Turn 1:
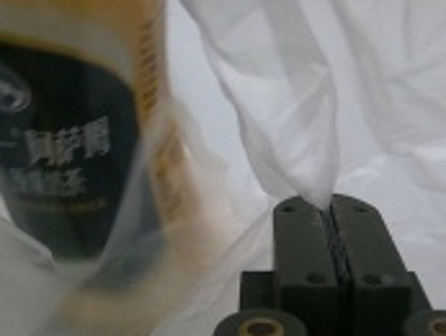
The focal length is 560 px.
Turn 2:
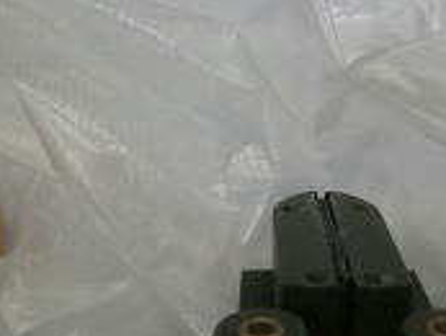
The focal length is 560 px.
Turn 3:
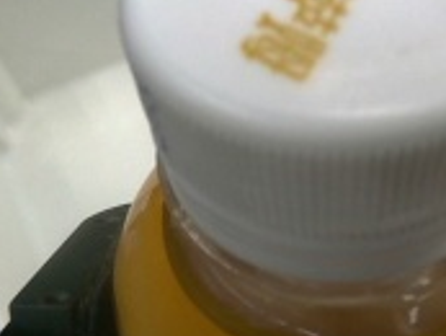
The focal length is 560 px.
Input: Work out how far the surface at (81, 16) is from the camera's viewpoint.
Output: 12.5 inches, roughly.
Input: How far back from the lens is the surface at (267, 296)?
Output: It's roughly 2.3 inches from the lens.
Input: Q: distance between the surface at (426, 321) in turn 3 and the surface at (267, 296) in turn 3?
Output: Approximately 0.7 inches.
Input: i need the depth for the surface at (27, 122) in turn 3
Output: Looks like 12.9 inches.
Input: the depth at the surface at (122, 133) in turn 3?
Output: That's 12.6 inches.
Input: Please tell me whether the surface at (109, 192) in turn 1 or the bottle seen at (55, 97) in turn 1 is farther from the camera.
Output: The surface at (109, 192) in turn 1 is further away.
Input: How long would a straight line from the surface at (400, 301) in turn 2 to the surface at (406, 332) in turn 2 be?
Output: Best guess: 0.3 inches.
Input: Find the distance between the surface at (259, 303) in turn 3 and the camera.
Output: Approximately 2.3 inches.
